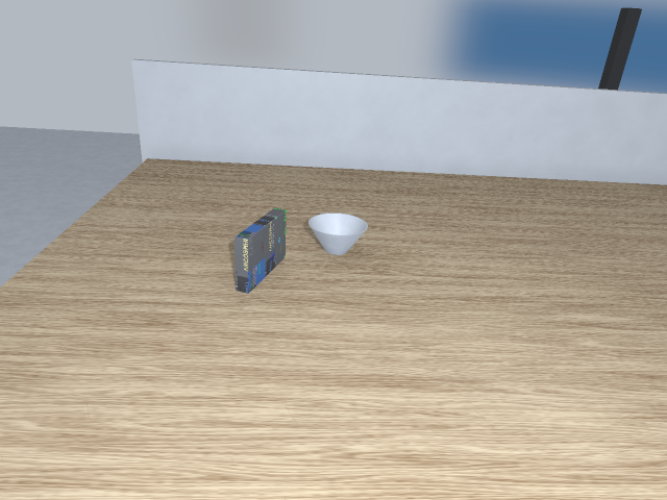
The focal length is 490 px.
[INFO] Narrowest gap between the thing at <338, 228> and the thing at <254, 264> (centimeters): 3.7
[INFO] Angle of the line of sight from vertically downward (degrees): 65
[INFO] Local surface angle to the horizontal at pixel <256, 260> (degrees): 90
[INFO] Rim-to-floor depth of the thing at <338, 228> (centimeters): 3.5
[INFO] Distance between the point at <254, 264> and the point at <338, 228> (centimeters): 18.3
